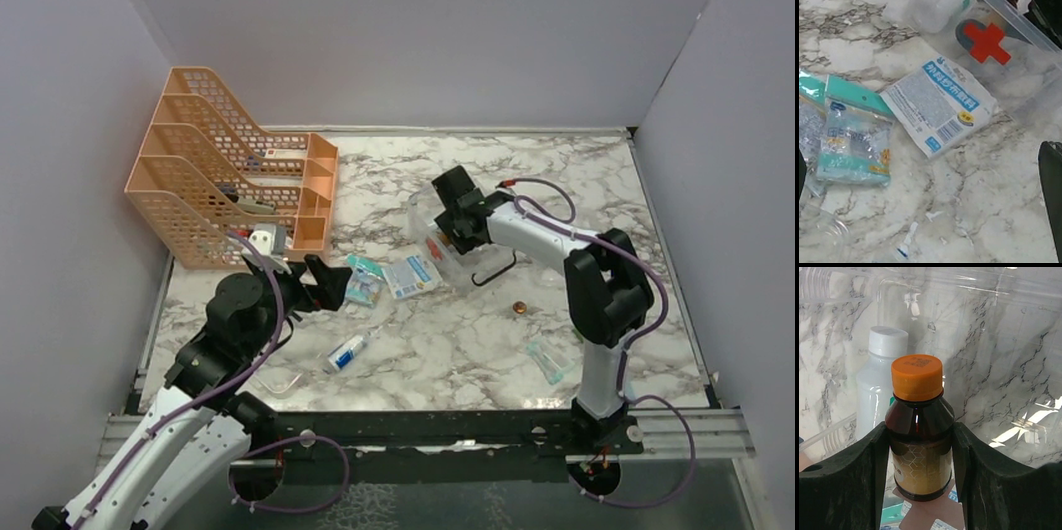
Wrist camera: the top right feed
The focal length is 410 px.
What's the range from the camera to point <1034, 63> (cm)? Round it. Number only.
40
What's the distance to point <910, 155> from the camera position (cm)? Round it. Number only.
41
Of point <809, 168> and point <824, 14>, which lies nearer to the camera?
point <809, 168>
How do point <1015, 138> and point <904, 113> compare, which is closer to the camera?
point <904, 113>
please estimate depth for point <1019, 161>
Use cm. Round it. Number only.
45
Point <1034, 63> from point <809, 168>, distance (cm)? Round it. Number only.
24
